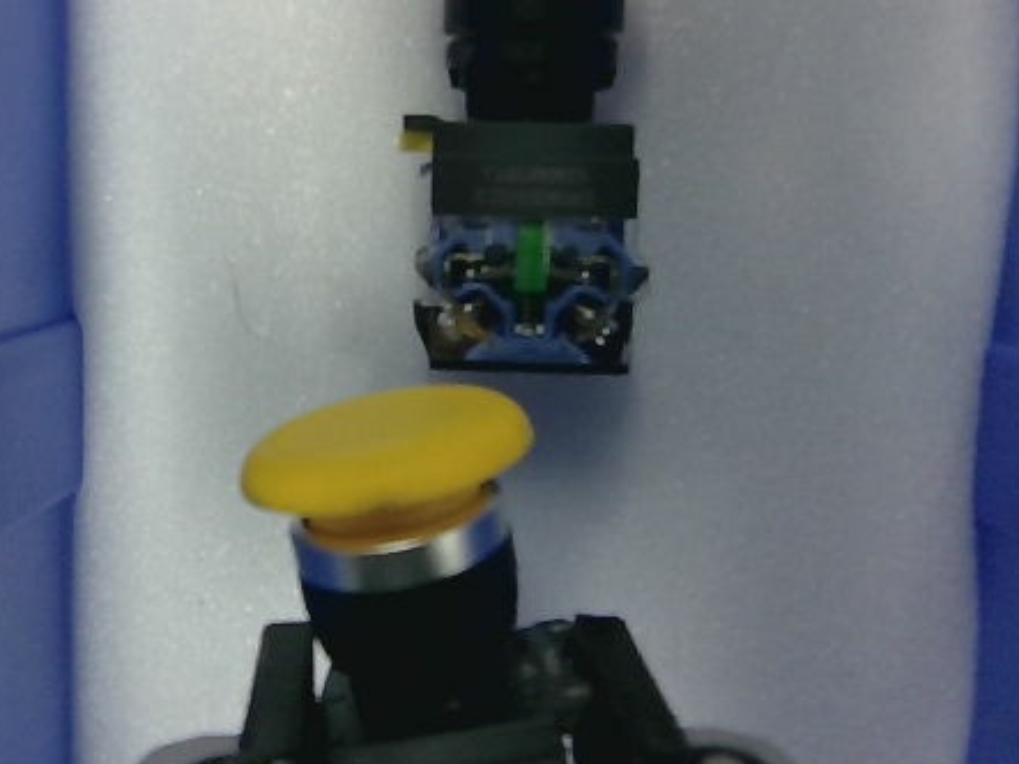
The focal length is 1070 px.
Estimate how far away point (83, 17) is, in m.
0.208
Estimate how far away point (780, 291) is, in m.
0.207
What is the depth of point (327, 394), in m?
0.213
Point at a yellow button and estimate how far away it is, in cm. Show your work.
Position in the image: (419, 445)
Endpoints: (243, 479), (530, 425)
Size in pixels = √((530 − 243)² + (479 − 425)²) = 292 px
Real size ≈ 4.1 cm
Distance = focal length × real size / size in pixels = 1070 × 4.1 / 292 = 15.0 cm
